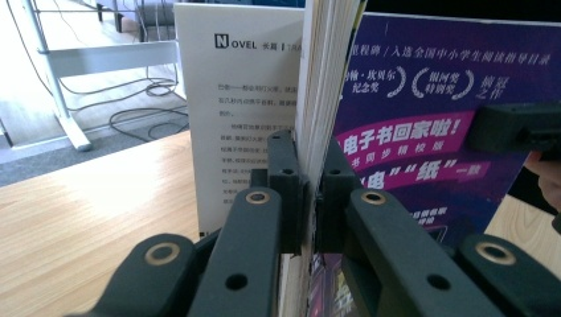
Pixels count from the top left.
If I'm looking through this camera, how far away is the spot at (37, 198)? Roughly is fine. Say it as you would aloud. thirteen inches
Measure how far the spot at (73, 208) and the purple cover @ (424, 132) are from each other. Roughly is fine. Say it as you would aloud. fifteen inches
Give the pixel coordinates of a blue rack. can't see any blue rack
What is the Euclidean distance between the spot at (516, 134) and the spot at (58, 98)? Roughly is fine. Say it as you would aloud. seventy-four inches
